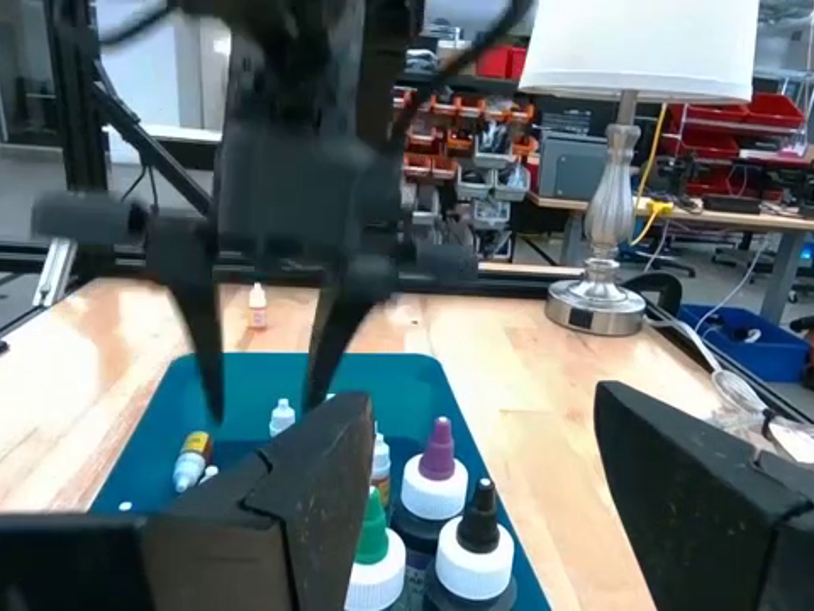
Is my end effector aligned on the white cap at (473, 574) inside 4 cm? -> No
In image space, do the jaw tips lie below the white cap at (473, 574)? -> No.
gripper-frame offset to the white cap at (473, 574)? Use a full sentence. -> The gripper should go 0.4 cm right, 9.6 cm down and 4.8 cm forward.
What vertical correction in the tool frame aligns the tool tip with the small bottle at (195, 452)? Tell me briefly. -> Offset is 15.9 cm down.
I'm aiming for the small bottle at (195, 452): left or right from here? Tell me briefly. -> Left, that's it.
